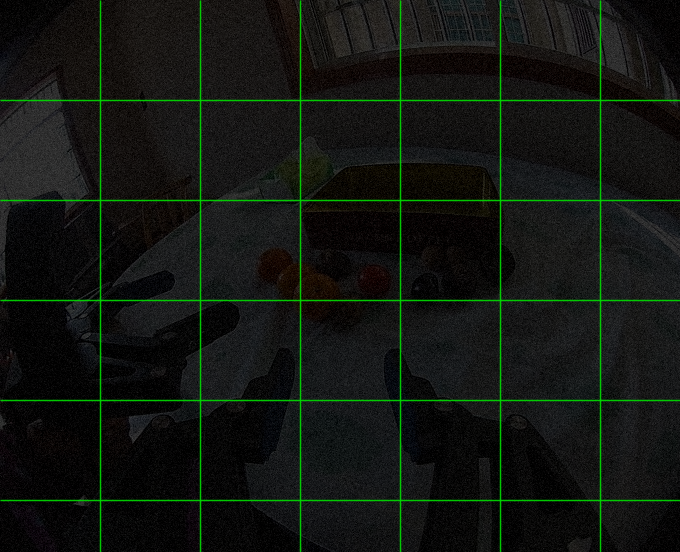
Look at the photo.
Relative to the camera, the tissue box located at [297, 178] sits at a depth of 44 centimetres.
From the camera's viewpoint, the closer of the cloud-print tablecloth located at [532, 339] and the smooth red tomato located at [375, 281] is the cloud-print tablecloth.
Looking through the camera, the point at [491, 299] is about 21 centimetres away.
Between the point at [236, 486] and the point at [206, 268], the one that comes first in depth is the point at [236, 486].
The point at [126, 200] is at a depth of 193 centimetres.
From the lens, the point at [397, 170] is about 39 centimetres away.
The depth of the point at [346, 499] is 12 centimetres.
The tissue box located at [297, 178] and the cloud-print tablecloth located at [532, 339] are 44 centimetres apart.
